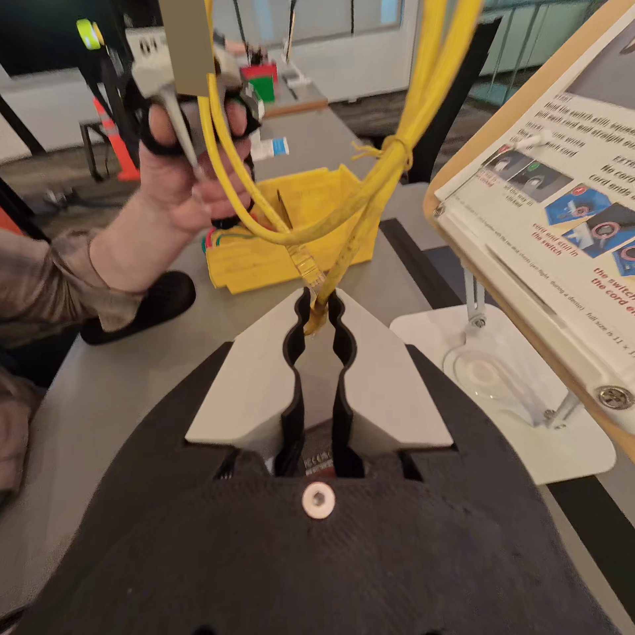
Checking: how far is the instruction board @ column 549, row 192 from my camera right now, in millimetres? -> 200 millimetres
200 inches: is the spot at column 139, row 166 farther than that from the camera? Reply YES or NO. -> NO
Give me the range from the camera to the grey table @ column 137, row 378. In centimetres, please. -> 37.9 centimetres
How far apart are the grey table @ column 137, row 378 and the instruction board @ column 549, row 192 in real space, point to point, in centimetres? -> 49.9 centimetres
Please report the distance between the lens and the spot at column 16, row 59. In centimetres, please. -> 243.3 centimetres
